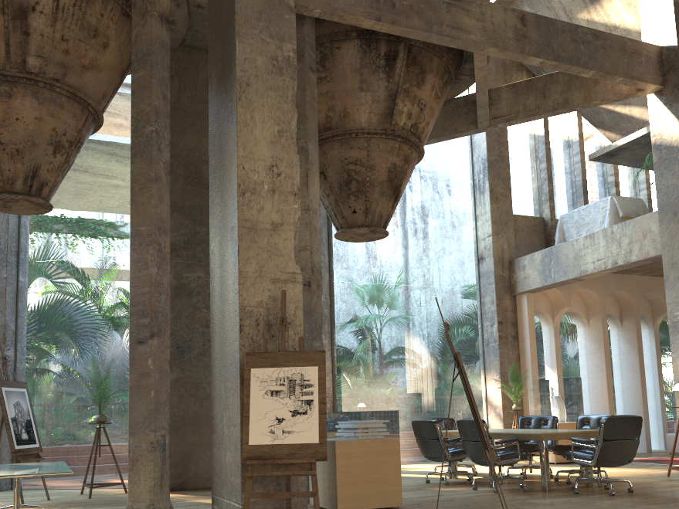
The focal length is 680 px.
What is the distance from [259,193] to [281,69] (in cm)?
130

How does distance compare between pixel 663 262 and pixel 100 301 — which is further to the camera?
pixel 100 301

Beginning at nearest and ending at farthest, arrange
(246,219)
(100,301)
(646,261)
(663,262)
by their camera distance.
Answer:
(246,219) < (663,262) < (646,261) < (100,301)

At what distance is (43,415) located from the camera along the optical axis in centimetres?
3628

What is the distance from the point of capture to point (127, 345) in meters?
41.2

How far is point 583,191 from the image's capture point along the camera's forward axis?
1526cm

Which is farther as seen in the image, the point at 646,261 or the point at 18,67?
the point at 646,261

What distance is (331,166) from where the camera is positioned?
32.6 ft

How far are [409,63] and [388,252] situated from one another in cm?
4480

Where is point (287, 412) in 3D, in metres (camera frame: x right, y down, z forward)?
(-0.43, 1.31, 5.53)

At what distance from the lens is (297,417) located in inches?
217

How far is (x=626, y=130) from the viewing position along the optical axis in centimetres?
1435

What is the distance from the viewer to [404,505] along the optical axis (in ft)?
23.1

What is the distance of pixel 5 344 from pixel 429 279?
4792 cm

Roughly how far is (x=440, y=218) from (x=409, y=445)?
20.9 meters

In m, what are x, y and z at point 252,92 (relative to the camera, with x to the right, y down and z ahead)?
(-0.84, -1.54, 6.68)

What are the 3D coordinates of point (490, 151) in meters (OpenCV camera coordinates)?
(3.14, -2.13, 14.55)

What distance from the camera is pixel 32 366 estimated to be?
132 feet

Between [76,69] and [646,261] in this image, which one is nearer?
[76,69]

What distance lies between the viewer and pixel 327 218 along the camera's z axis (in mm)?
13169

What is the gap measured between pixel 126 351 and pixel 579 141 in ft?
107

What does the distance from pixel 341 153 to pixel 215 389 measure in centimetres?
433

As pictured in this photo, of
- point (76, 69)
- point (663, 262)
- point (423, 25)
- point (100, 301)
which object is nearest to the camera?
point (76, 69)
